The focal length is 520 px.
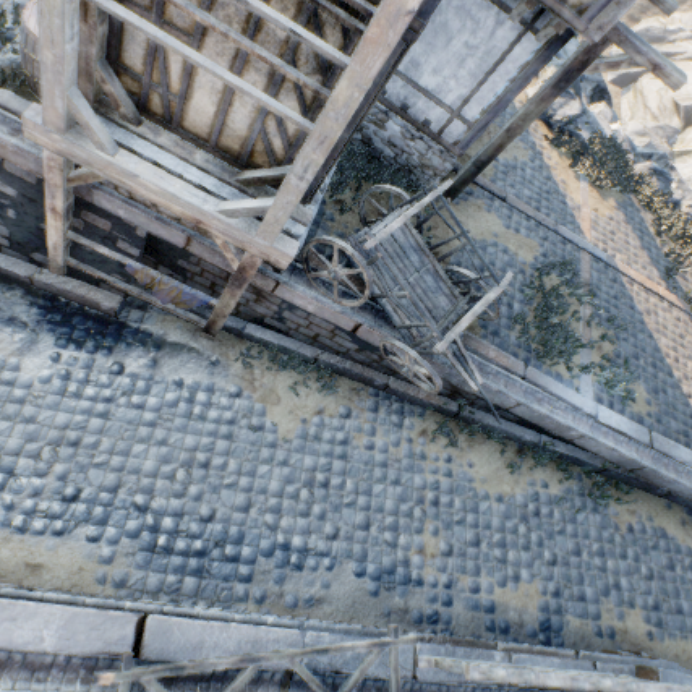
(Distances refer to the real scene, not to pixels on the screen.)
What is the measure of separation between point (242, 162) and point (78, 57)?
219 centimetres

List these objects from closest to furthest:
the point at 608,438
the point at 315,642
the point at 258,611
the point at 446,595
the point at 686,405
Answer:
the point at 315,642 < the point at 258,611 < the point at 446,595 < the point at 608,438 < the point at 686,405

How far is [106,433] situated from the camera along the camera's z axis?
847cm

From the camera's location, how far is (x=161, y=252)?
8345 mm

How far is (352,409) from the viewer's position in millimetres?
9730

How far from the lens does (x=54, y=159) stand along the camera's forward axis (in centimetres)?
633

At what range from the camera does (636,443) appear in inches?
383

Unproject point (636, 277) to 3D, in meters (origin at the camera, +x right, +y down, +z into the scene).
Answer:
(6.75, -1.63, 11.87)

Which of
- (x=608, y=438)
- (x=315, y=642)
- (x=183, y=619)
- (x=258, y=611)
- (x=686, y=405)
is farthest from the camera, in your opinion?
(x=686, y=405)

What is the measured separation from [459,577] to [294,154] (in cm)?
724

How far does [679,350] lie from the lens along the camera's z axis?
11.6 metres

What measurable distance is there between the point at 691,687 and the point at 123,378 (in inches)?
354

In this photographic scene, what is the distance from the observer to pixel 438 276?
8.23m

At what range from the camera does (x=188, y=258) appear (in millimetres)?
8291

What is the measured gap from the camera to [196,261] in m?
8.31

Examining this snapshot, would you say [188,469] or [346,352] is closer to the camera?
[188,469]

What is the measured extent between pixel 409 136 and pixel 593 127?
7.65 meters

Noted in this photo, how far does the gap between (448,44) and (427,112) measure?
125 cm

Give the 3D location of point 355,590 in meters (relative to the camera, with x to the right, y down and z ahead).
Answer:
(0.16, 3.74, 8.57)

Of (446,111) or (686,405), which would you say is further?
(686,405)

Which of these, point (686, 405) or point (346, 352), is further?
point (686, 405)

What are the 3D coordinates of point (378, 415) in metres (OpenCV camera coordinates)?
(0.61, 1.23, 9.82)

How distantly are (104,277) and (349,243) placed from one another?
429 centimetres
